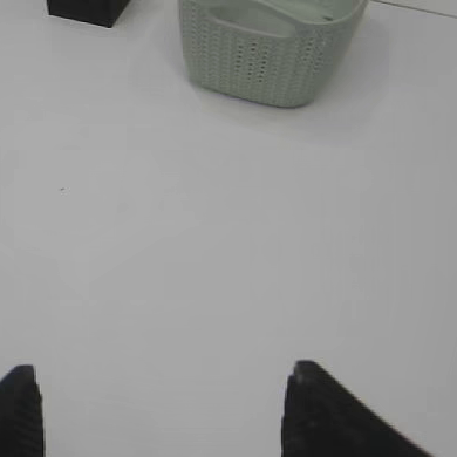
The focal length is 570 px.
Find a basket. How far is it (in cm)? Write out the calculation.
Pixel: (270, 49)
Edges: (183, 54), (343, 54)
Span in the image = 343 - 183 = 160 px
Physical span ≈ 13.6 cm
Distance = focal length * physical span / span in the image = 570 * 13.6 / 160 = 48.5 cm
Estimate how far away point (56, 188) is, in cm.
45.5
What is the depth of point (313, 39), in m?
0.447
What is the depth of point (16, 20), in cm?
59.5
